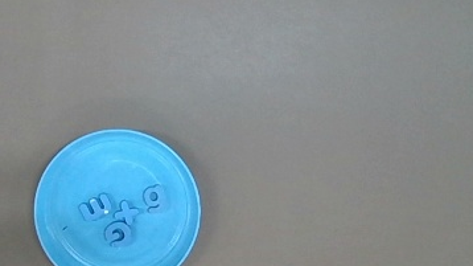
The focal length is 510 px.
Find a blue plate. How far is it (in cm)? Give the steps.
Location: (116, 195)
Endpoints: (35, 211), (200, 211)
Apparent size = 200 - 35 = 165 px
Actual size ~ 19.7 cm
Depth = focal length * actual size / apparent size = 510 * 19.7 / 165 = 60.9 cm
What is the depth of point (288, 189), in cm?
63.8
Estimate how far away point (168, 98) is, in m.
0.63
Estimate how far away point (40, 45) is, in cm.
62.2
